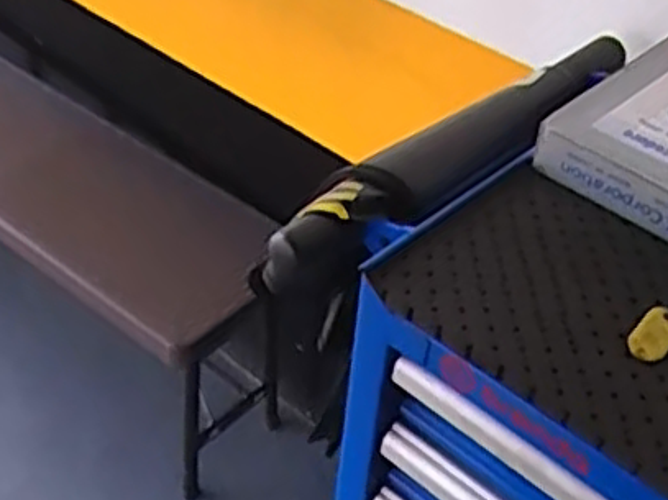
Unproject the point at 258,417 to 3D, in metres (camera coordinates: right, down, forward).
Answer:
(-0.129, 0.285, 1.607)

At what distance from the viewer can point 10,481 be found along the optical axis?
157.5 centimetres

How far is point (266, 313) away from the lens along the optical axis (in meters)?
1.53

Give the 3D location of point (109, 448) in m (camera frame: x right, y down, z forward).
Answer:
(-0.395, 0.349, 1.649)

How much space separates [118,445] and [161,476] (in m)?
0.10

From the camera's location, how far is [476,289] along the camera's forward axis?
0.59m

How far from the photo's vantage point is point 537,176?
0.68m

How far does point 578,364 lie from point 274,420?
3.768 feet

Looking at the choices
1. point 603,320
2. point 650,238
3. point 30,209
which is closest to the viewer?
point 603,320

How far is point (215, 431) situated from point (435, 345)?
3.418ft

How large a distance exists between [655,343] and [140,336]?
83.7 centimetres

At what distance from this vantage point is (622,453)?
1.657 feet

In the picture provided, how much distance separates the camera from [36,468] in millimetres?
1595

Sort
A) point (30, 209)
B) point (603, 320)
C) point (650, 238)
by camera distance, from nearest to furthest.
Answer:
1. point (603, 320)
2. point (650, 238)
3. point (30, 209)

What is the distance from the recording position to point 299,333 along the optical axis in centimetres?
161.6

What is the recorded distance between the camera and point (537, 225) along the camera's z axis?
2.101 ft

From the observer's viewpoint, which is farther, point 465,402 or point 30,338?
point 30,338

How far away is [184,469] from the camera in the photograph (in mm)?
1606

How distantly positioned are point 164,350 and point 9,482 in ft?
1.67

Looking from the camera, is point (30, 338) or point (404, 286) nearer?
point (404, 286)

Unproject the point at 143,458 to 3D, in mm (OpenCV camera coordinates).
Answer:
(-334, 366, 1646)

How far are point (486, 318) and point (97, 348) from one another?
1341 mm

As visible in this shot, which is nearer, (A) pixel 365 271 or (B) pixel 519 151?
(A) pixel 365 271
